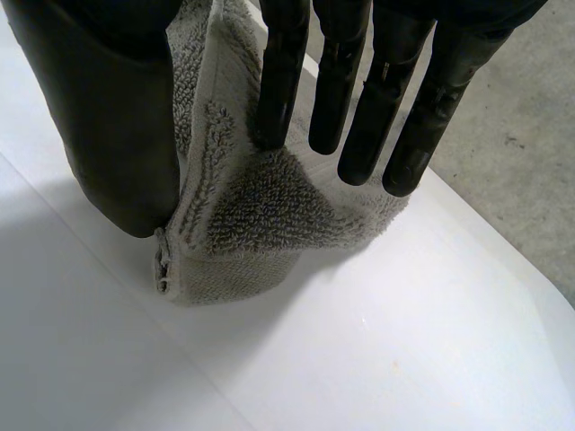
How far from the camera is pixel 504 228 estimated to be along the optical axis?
55.3 cm

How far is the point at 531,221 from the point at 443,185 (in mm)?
142

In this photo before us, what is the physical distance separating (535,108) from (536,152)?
0.062 meters

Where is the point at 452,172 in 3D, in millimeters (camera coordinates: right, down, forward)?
(267, -63, 559)

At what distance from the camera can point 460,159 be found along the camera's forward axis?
0.549 m

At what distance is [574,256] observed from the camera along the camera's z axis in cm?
52.4

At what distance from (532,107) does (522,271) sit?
0.230m

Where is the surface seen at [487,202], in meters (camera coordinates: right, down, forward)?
(0.318, -0.016, 0.552)

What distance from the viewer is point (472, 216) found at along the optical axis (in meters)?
0.515

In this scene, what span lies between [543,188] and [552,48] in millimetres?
189

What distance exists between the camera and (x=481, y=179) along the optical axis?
1.789 feet

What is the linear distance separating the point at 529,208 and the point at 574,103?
154 millimetres

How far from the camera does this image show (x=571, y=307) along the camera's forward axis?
515 millimetres

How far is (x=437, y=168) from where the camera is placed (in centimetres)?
56.7

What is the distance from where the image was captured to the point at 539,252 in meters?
0.541

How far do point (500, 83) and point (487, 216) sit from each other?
0.201 m

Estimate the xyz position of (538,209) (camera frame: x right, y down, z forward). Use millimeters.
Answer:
(381, -4, 525)

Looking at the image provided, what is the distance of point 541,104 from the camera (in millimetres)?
487
